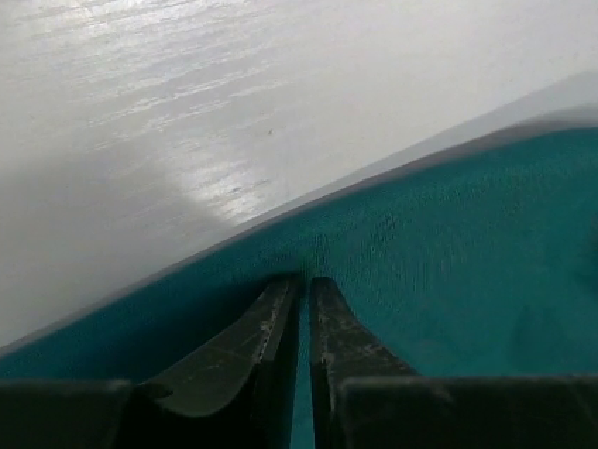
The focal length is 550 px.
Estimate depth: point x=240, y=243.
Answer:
13.9 centimeters
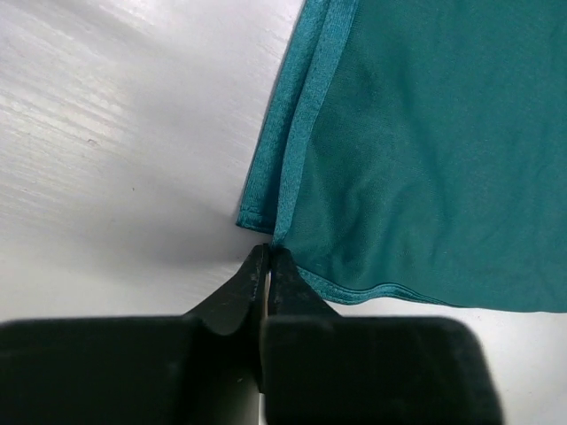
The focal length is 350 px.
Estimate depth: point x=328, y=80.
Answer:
12.1 centimeters
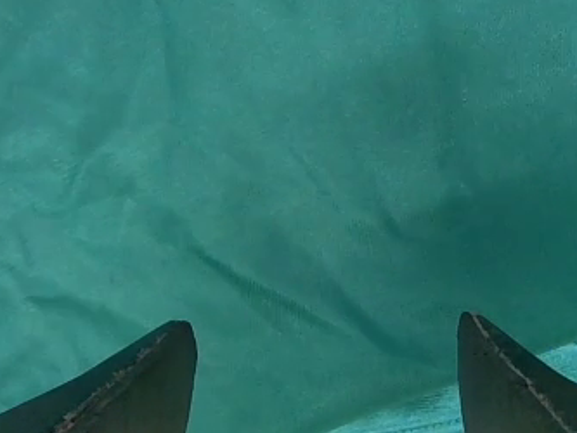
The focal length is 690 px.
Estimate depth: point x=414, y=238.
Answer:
21.1 centimeters
